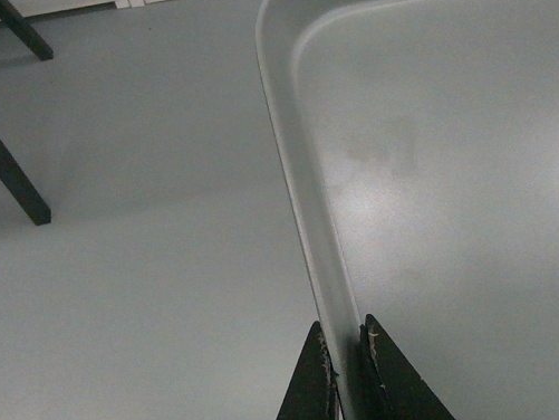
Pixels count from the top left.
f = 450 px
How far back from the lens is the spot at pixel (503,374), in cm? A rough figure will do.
approx. 9 cm
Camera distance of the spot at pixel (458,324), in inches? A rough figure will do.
approx. 4 in
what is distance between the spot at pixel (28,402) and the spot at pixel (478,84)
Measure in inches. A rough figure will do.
approx. 40 in
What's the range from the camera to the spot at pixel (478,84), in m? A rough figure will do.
approx. 0.13 m
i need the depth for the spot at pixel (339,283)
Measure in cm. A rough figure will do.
approx. 10 cm
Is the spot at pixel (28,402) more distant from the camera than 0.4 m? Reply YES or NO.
YES
